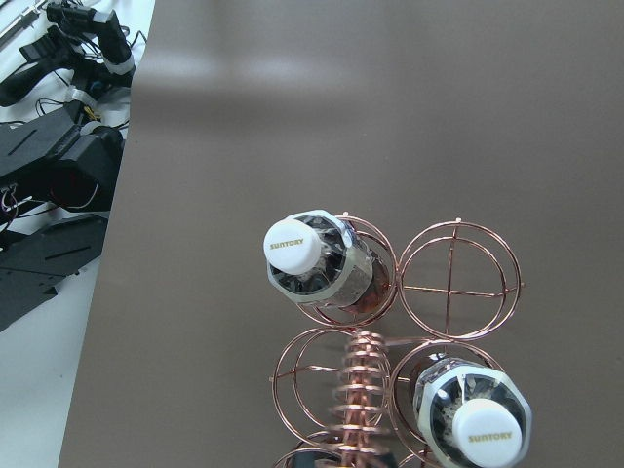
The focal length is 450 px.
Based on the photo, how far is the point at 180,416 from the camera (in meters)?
0.484

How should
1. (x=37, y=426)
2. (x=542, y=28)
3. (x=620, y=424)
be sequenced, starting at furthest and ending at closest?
(x=37, y=426), (x=542, y=28), (x=620, y=424)

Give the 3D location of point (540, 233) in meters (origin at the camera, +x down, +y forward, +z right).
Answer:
(-0.003, 0.469, 0.236)

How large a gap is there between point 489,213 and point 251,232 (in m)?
0.259

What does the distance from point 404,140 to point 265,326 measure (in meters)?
0.255

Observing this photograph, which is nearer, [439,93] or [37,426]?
[439,93]

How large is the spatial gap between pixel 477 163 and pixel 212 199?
29.8 cm

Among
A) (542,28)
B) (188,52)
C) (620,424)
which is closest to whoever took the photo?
(620,424)

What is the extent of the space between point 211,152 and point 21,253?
9.17 inches

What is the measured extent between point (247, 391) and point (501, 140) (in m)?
0.383

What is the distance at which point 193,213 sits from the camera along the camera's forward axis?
52.3 centimetres

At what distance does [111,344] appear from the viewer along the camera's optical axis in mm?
508

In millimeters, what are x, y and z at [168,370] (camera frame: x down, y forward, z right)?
(146, 495, -157)

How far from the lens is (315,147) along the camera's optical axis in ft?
1.700

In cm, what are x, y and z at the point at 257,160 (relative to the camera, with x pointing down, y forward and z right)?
(-8.8, 52.5, -6.3)

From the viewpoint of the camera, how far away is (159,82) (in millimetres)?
556

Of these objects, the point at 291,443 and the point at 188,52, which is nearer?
the point at 291,443

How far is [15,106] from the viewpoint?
692mm

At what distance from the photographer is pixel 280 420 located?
18.54 inches

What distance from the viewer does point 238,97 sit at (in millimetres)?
542

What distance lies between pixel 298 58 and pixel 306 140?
10.4 cm

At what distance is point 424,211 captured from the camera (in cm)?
48.9

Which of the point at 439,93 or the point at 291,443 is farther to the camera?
the point at 439,93
